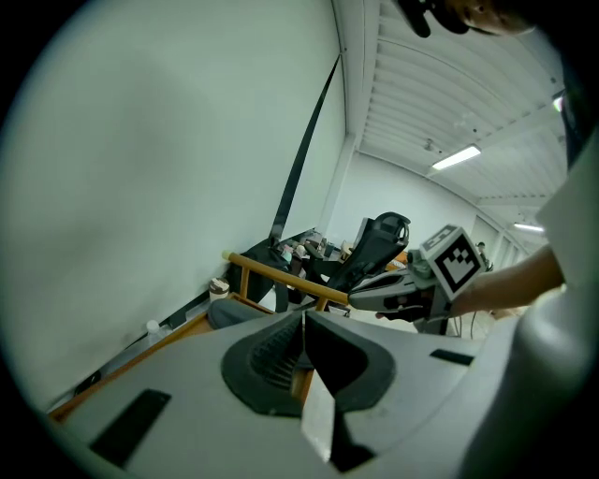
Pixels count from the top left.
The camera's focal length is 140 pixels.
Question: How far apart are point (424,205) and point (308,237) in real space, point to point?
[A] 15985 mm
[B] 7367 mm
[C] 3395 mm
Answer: C

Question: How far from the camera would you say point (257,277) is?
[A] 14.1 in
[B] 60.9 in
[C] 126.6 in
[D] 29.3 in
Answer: D

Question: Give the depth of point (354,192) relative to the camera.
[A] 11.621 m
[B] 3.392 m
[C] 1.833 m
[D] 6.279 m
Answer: B

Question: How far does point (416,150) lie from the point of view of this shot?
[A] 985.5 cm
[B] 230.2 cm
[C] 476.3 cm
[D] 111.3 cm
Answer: B

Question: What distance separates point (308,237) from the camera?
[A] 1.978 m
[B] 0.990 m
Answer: A

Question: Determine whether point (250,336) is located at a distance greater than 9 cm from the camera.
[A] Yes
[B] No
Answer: B

